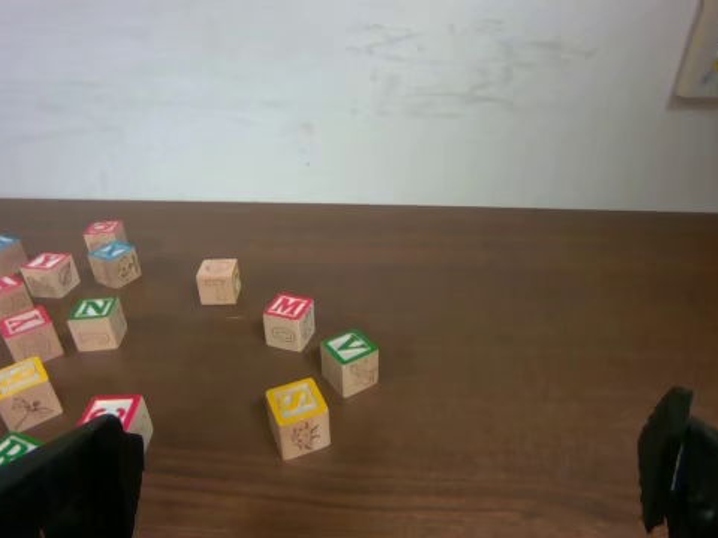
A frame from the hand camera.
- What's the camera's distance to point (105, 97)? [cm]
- 57.0 centimeters
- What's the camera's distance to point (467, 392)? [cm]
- 33.9 centimeters
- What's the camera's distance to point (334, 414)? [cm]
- 32.1 centimeters
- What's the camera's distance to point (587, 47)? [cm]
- 52.1 centimeters
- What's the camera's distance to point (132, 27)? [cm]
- 53.0 centimeters
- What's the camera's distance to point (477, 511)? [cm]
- 26.1 centimeters
